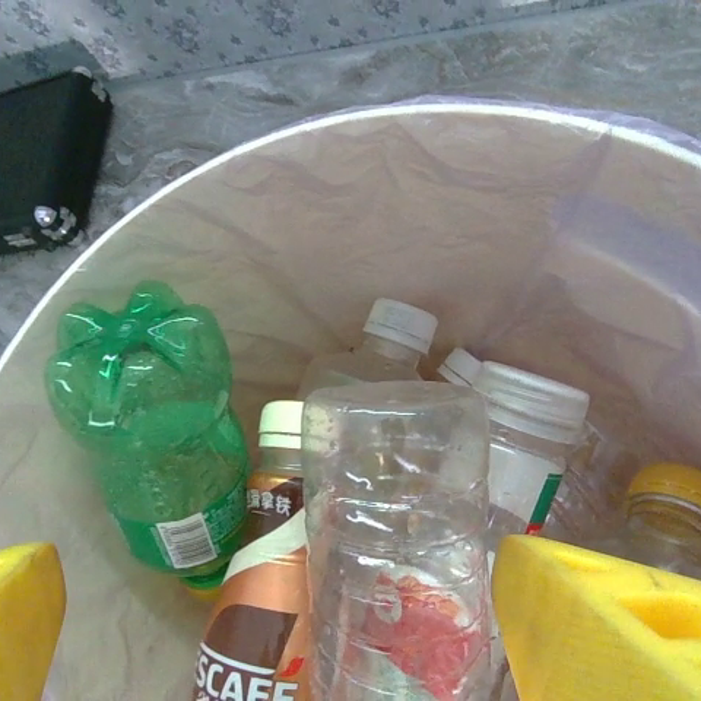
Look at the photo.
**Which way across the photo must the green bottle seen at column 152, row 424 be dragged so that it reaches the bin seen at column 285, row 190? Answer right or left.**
right

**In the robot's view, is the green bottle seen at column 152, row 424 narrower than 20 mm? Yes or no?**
no

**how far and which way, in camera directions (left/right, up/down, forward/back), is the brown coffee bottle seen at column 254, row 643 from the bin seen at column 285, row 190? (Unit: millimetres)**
10 mm left, 150 mm down, 12 mm back

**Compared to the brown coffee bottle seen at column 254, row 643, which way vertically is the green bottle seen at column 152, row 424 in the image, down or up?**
up

